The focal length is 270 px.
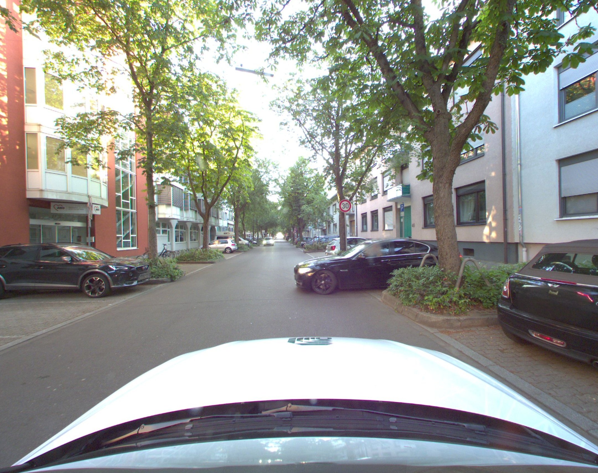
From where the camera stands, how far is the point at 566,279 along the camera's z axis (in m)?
2.90

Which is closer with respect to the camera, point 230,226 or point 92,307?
point 92,307

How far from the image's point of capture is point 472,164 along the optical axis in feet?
40.4

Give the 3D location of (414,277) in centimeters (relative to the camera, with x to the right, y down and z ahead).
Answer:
(245, 86, 564)

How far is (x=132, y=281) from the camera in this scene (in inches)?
325

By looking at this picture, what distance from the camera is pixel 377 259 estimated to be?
7264 millimetres

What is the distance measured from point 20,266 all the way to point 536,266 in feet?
37.8

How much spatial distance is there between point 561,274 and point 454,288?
175 centimetres

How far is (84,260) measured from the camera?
7.90 meters

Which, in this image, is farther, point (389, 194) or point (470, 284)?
point (389, 194)

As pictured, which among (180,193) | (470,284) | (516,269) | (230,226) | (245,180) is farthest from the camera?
(230,226)

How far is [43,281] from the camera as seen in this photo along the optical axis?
761 centimetres

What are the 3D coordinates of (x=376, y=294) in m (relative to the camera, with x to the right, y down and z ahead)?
(2.02, 1.48, 6.94)

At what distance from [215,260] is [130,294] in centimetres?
933

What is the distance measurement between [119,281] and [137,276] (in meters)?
0.50

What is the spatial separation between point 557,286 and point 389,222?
65.8 feet

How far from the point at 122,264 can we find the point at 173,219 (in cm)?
1919

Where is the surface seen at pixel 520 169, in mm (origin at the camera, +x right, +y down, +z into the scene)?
(8174, -2455, 9675)

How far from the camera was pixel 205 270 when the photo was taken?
13.6 m

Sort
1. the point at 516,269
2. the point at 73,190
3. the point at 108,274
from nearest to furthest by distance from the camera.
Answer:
the point at 516,269 → the point at 108,274 → the point at 73,190

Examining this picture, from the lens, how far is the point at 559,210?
8524 mm

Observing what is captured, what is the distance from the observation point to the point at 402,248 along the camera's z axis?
731 cm

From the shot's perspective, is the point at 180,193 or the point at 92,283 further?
the point at 180,193
